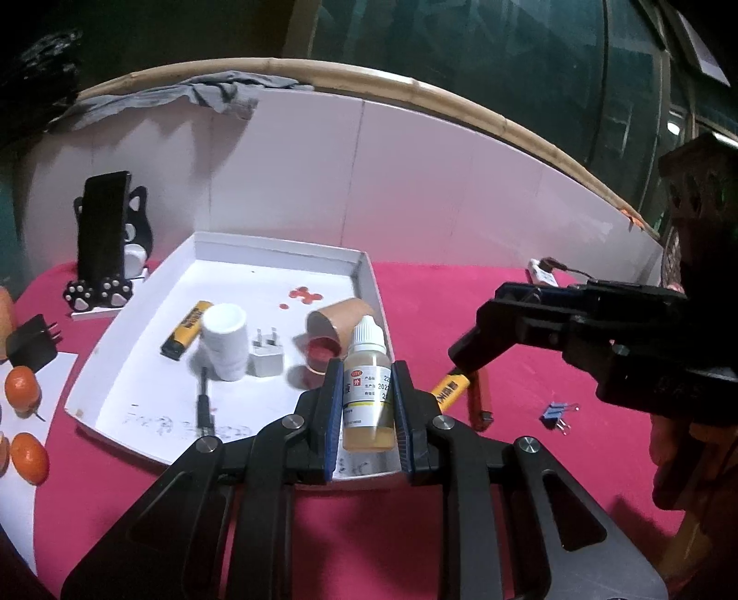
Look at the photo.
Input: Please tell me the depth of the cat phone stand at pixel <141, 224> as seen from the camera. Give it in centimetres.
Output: 27.1 centimetres or so.
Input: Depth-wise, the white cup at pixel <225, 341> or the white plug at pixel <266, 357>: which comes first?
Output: Going with the white cup.
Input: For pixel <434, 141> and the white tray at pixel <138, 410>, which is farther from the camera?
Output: Pixel <434, 141>, it's more distant.
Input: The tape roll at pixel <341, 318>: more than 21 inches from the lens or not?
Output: nope
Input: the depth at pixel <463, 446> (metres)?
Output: Roughly 0.067 metres from the viewpoint.
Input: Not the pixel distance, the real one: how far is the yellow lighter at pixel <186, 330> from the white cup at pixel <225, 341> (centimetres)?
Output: It comes to 8.1 centimetres.
